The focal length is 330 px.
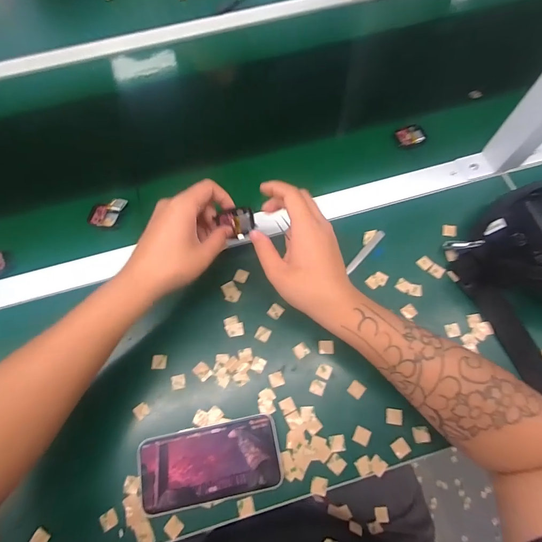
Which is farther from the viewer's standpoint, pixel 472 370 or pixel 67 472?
pixel 67 472

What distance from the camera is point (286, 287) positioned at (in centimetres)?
32.5

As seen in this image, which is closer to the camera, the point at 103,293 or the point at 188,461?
the point at 103,293

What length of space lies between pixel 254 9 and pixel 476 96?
44.3 cm

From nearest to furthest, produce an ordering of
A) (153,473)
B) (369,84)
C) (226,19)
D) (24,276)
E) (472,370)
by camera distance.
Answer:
1. (472,370)
2. (153,473)
3. (226,19)
4. (369,84)
5. (24,276)

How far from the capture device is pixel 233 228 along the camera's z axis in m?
0.382

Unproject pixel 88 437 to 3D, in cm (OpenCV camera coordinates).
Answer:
(-21.5, 19.6, 39.2)

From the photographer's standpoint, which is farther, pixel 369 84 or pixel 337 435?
pixel 369 84

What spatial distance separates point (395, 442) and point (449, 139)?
1.602ft

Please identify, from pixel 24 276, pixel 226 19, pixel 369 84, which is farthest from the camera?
pixel 24 276

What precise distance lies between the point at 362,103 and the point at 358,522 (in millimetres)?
854

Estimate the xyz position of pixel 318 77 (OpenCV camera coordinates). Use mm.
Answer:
(148, -608, 1040)

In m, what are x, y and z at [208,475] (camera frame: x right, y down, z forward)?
(-0.066, 0.214, 0.348)

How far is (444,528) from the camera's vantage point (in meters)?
0.950

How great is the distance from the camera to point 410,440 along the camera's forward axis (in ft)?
1.182

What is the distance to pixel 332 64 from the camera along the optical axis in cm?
101.0

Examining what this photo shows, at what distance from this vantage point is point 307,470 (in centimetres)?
35.4

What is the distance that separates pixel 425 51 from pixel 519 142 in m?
0.466

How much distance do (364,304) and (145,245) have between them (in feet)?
0.720

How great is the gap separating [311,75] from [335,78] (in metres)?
0.077

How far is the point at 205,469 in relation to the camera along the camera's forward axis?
350mm

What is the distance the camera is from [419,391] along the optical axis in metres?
0.315

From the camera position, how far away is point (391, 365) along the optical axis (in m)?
0.316
